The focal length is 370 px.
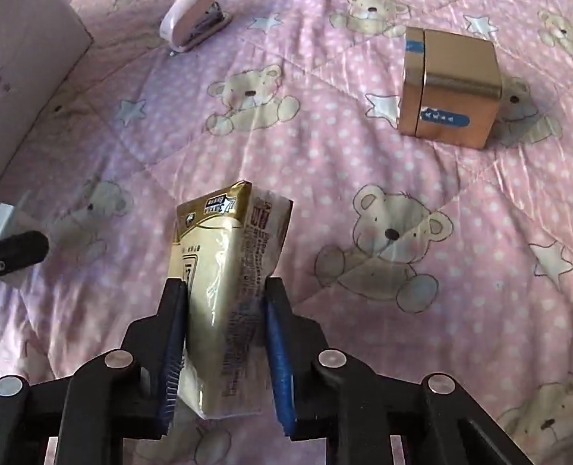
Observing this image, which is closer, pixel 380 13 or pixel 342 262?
pixel 342 262

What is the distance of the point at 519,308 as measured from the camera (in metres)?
0.148

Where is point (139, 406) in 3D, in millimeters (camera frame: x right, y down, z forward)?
(-29, 38, 67)

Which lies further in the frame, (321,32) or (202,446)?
(321,32)

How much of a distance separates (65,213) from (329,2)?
0.261 m

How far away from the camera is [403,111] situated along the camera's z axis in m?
0.179

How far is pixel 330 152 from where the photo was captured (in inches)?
7.83

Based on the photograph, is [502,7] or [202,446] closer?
[202,446]

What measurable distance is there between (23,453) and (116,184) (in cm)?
19.1

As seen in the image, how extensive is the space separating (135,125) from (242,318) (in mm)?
184

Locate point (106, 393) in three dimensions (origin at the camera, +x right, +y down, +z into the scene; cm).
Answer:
(-3.5, 3.5, 6.4)

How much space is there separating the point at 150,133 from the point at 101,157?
0.039 meters

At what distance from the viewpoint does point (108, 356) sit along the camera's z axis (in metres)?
0.075

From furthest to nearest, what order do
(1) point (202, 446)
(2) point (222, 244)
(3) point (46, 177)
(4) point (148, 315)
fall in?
(3) point (46, 177), (4) point (148, 315), (1) point (202, 446), (2) point (222, 244)

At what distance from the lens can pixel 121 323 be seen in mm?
173

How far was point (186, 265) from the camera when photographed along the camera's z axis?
11.8 cm

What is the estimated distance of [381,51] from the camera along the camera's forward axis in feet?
0.742

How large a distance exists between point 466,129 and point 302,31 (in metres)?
0.148

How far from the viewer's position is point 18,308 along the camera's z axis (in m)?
0.184

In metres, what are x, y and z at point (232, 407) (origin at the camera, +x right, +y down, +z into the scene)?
(-0.015, 0.057, 0.108)

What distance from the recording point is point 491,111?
156 mm

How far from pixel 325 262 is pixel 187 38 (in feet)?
0.684

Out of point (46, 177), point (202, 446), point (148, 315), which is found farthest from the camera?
point (46, 177)
